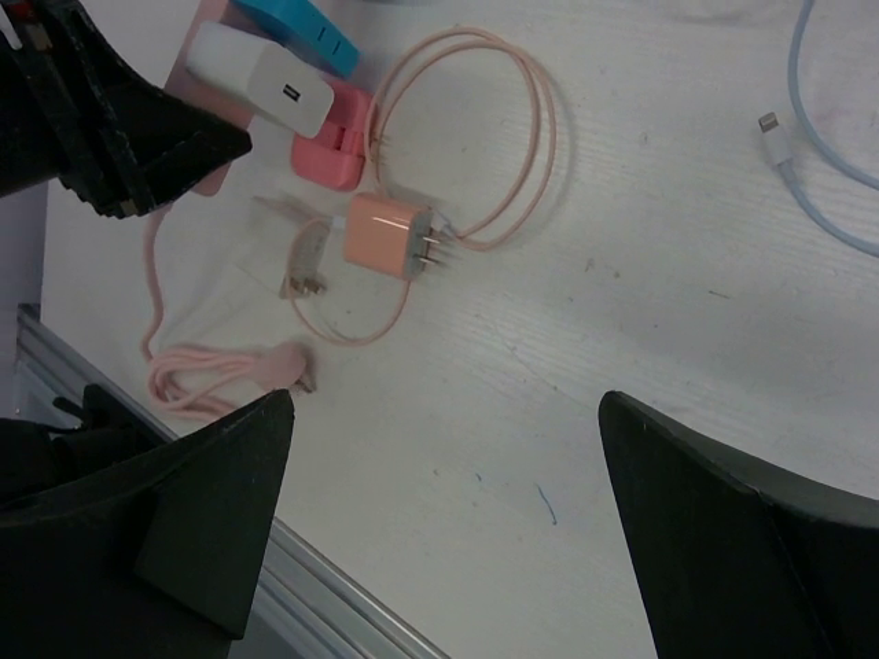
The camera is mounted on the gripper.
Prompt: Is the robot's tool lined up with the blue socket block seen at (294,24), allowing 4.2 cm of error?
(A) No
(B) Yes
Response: A

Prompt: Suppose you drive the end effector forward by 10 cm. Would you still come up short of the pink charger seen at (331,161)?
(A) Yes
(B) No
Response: A

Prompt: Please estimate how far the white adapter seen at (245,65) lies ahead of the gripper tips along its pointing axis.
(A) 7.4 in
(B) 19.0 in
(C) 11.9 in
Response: A

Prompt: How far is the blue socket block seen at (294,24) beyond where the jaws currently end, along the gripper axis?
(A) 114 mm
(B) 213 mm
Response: B

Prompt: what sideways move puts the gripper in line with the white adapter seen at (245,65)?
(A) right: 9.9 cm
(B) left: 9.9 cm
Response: B

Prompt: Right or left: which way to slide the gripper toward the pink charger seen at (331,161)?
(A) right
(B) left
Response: B

